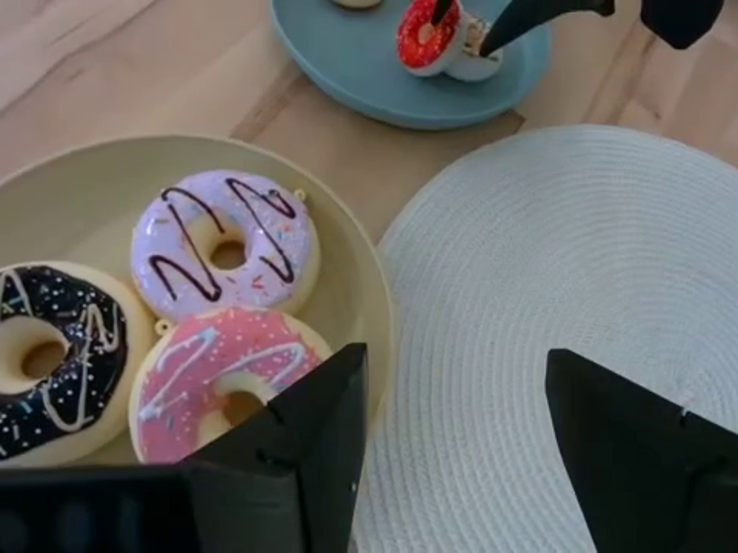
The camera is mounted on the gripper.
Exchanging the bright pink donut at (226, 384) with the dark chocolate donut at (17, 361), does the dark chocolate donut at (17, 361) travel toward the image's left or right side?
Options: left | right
right
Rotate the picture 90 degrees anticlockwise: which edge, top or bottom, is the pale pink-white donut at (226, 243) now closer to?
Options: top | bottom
bottom
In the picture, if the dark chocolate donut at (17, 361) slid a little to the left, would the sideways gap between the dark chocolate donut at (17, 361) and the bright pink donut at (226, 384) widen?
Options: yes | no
yes
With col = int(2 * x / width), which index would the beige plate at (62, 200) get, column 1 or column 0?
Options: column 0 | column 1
column 0
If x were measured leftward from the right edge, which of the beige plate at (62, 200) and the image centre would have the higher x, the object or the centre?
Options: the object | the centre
the object
